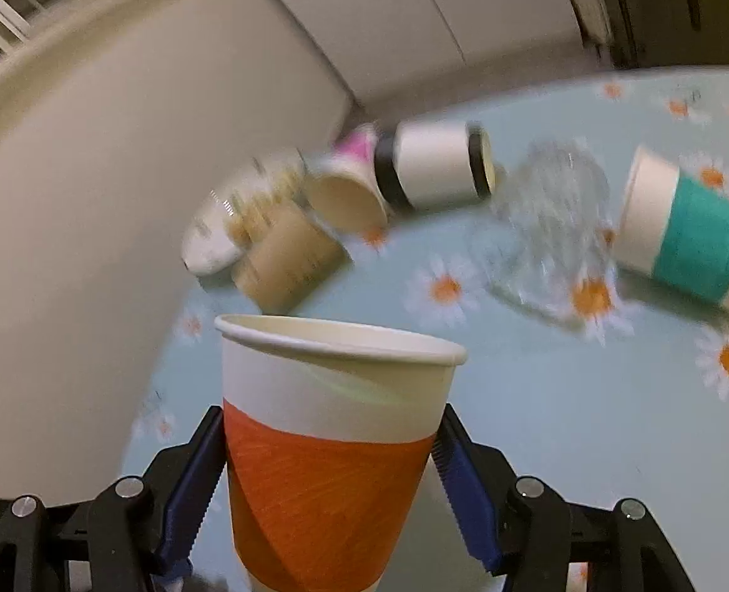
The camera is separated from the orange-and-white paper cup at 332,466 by 8.2 cm.
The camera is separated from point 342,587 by 9.0 cm.
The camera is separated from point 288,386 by 8.0 cm.
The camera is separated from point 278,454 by 8.3 cm.
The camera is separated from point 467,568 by 15.8 cm.
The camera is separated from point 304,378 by 7.8 cm.
